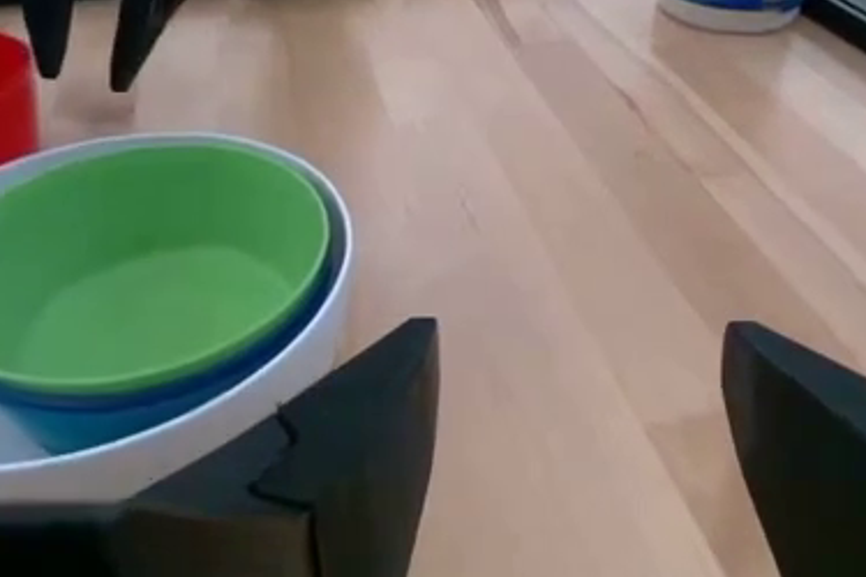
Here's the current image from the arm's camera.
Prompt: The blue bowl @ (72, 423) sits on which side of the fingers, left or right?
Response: Left.

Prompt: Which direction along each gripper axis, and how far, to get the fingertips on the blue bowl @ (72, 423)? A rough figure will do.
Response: 14cm left, 7cm down and 8cm forward.

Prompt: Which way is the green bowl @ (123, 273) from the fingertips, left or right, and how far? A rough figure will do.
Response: 17cm left.

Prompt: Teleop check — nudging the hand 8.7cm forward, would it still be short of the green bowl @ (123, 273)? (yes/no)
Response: Yes.

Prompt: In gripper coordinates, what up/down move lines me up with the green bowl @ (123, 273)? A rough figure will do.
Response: 7cm down.

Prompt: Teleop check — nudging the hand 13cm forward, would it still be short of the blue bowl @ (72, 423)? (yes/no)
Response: No.

